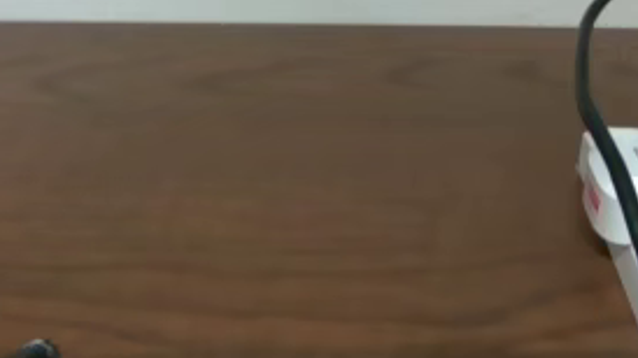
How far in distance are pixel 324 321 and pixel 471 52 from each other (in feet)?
0.957

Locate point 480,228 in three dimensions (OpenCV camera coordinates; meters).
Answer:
(0.084, 0.026, 0.383)

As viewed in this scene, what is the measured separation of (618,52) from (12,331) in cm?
43.4

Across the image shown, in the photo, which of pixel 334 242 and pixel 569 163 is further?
pixel 569 163

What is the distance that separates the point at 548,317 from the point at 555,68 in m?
0.254

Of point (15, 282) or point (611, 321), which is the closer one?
point (611, 321)

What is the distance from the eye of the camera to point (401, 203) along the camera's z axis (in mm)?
407

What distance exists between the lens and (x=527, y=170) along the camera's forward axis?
422 millimetres

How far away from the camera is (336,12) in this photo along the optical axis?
608 mm

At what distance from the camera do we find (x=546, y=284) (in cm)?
34.4

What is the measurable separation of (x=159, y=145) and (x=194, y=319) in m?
0.158

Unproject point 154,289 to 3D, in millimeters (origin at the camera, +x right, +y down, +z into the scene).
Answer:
(-74, 51, 368)

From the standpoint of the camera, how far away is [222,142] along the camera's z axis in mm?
475

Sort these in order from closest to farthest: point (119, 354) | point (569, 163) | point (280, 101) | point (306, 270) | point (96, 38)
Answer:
point (119, 354) → point (306, 270) → point (569, 163) → point (280, 101) → point (96, 38)

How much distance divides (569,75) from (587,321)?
24.7 cm

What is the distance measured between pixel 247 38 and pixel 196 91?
88 mm

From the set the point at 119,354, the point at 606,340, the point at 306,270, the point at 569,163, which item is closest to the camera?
the point at 606,340

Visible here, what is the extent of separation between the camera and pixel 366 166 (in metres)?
0.440

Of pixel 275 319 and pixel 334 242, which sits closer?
pixel 275 319

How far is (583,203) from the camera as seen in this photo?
0.393 metres

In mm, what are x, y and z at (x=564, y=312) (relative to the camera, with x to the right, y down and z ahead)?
(110, 60, 329)

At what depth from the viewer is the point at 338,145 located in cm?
46.2

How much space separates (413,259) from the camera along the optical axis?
36.9 centimetres
